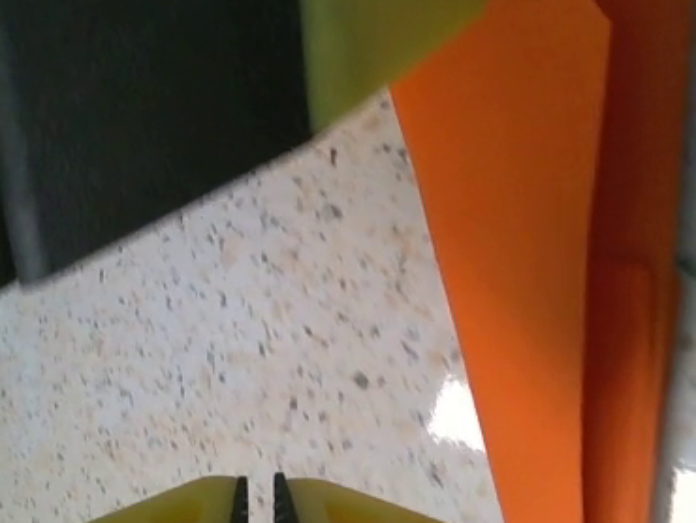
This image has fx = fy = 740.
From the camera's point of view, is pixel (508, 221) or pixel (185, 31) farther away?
pixel (508, 221)
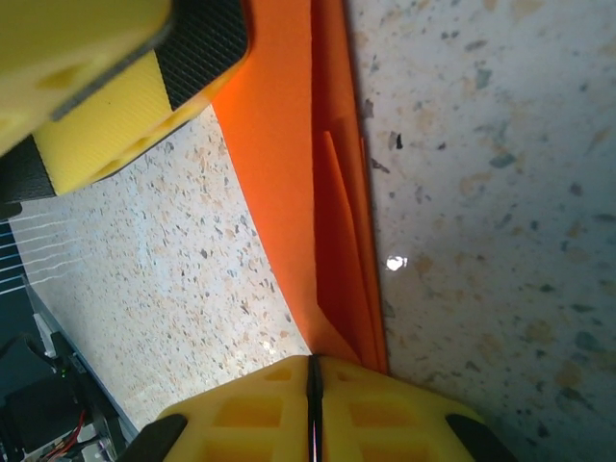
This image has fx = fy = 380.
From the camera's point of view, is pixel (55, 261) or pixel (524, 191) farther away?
pixel (55, 261)
